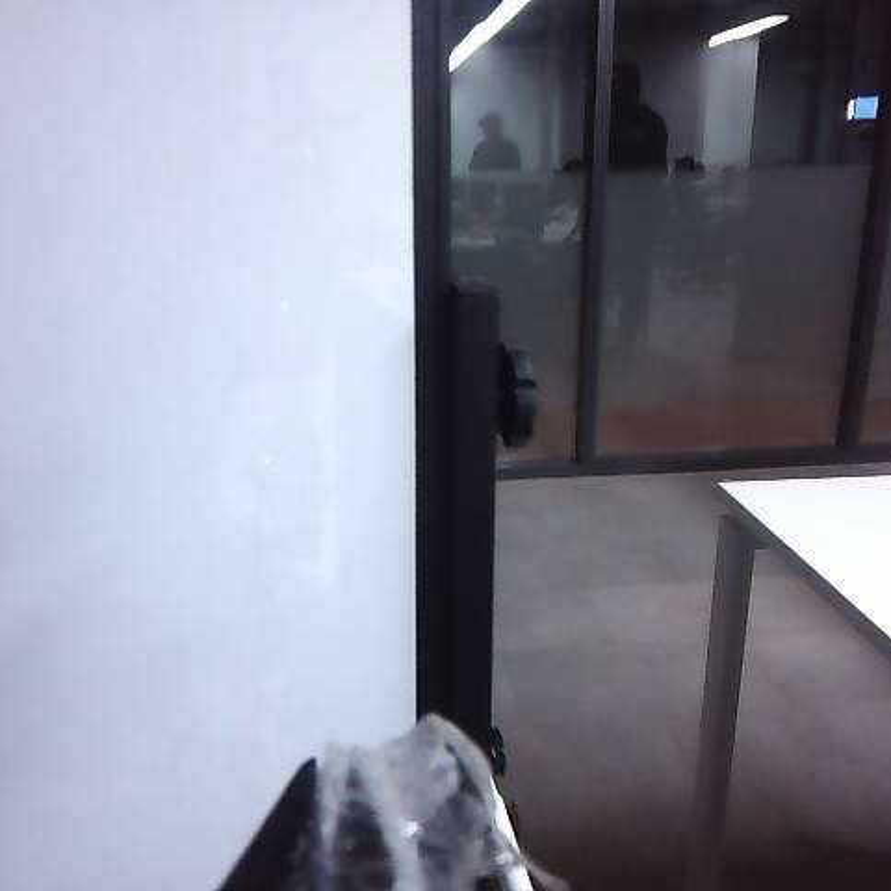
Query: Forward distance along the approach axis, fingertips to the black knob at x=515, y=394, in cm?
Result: 27.8
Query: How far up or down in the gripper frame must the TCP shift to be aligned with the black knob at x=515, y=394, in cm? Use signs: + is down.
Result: 10.0
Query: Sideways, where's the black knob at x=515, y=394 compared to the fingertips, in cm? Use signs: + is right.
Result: 5.1
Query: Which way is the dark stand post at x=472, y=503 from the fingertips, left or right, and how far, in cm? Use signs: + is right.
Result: 3.3
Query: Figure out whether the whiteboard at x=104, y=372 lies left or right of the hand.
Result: left
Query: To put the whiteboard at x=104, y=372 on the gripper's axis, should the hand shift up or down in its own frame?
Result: down
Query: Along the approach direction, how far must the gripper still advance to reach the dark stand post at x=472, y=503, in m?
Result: 0.264
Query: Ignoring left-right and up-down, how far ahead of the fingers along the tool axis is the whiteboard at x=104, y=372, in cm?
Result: 27.4
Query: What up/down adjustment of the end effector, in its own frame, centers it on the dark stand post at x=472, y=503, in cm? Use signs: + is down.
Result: 15.2
